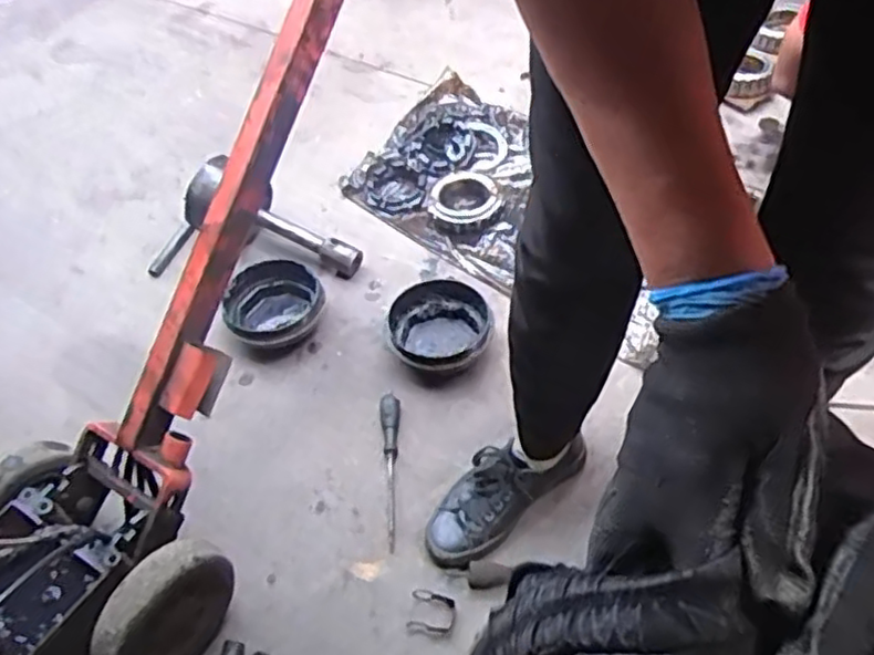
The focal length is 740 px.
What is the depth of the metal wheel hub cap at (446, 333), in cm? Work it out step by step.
Edge pixels: (385, 327), (493, 327)
True size ≈ 16.9 cm
Apparent size = 493 - 385 = 108 px
Depth = focal length · true size / apparent size = 740 · 16.9 / 108 = 115.8 cm
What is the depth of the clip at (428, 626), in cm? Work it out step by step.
Edge pixels: (407, 621), (452, 629)
True size ≈ 5.7 cm
Apparent size = √((452 - 407)² + (629 - 621)²) = 46 px
Depth = focal length · true size / apparent size = 740 · 5.7 / 46 = 91.7 cm
